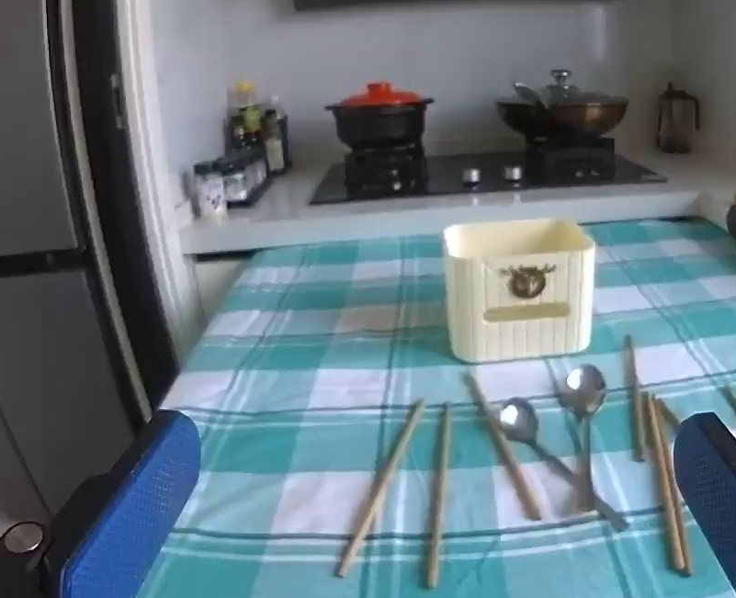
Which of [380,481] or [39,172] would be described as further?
[39,172]

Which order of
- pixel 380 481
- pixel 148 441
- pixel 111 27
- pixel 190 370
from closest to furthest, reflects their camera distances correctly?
pixel 148 441 < pixel 380 481 < pixel 190 370 < pixel 111 27

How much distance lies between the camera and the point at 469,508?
0.425 metres

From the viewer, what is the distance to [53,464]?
1.253m

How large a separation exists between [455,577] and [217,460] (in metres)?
0.253

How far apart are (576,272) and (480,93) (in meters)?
1.051

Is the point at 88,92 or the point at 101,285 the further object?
the point at 101,285

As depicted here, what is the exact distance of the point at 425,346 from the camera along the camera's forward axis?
67.4cm

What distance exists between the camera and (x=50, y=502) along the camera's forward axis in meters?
1.315

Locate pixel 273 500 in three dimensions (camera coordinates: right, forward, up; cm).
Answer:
(-8.2, 45.5, -17.0)

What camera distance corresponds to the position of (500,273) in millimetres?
578

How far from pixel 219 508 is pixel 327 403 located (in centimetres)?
17.6

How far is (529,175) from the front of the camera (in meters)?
1.159

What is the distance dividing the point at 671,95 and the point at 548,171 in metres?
0.501

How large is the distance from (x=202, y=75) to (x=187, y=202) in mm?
338

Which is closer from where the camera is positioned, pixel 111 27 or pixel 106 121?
pixel 111 27

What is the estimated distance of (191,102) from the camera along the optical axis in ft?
3.777

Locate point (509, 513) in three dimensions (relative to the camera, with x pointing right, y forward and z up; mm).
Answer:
(106, 412, -169)

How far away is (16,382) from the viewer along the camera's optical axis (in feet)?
3.805

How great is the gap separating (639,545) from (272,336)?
0.516 metres

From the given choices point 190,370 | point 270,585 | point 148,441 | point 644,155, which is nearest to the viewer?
point 148,441

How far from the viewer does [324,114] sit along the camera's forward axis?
1.514 meters

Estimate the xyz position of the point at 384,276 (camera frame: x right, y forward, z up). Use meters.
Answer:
(0.026, 0.900, 0.036)
